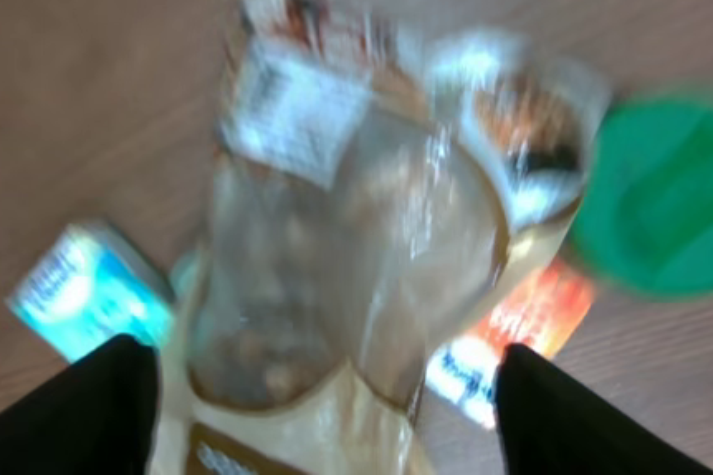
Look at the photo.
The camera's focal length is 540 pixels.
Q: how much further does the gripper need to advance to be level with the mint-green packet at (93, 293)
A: 4.7 inches
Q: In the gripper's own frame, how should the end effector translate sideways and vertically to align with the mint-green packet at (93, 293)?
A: 3.9 inches left, then 3.0 inches down
